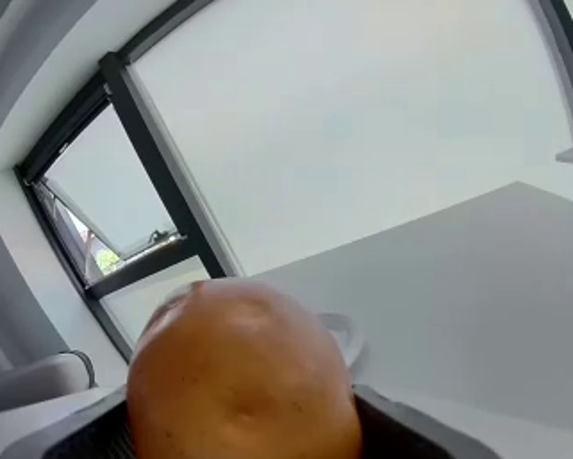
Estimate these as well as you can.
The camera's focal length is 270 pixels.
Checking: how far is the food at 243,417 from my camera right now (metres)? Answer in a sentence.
The range from the camera to the food at 243,417 is 0.06 metres.
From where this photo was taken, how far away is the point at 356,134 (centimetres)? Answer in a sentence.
The distance from the camera to the point at 356,134 is 93 centimetres.
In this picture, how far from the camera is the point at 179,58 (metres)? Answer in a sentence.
Along the camera's viewing axis, the point at 179,58 is 0.91 metres out.
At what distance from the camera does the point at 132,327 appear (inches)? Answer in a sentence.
Seen from the camera, the point at 132,327 lies at a depth of 53 inches.
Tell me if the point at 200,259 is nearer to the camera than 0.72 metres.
No
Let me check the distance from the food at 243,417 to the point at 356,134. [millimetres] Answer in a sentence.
The distance from the food at 243,417 to the point at 356,134 is 982 millimetres.
